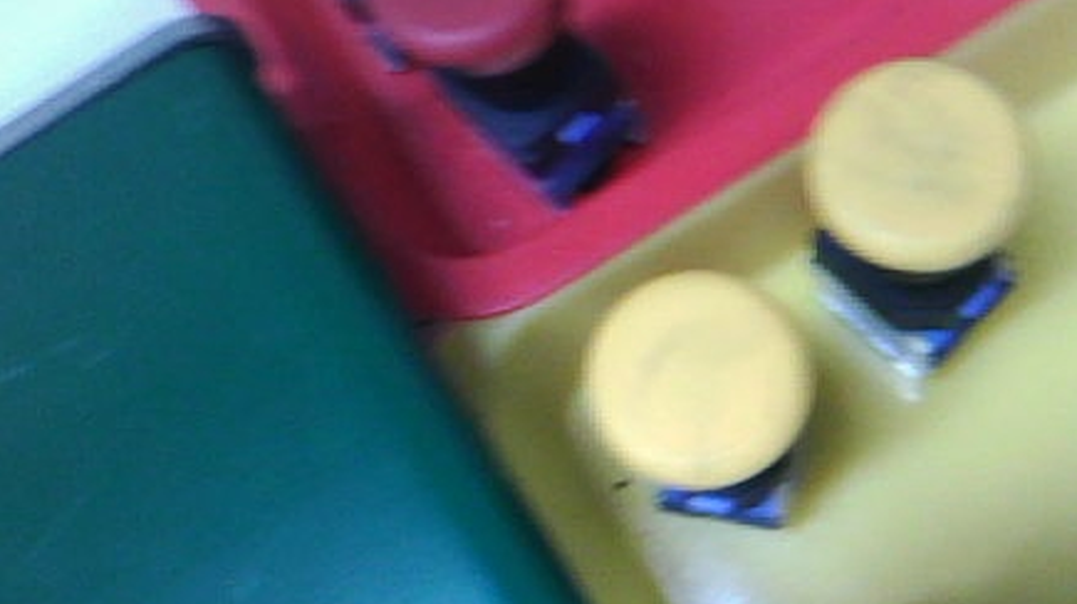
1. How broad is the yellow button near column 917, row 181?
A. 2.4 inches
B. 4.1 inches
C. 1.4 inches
C.
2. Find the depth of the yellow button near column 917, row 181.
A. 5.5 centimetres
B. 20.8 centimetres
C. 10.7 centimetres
B.
